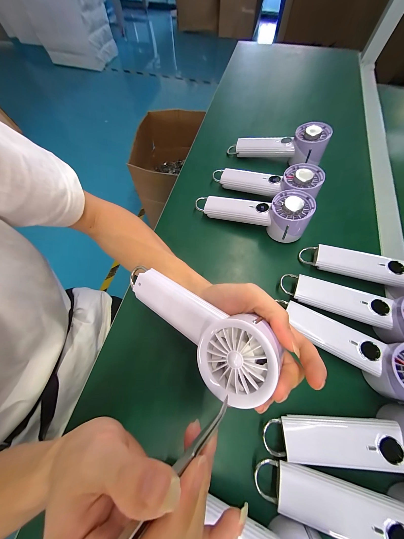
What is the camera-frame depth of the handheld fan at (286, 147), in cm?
39.4
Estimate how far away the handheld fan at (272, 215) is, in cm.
33.2
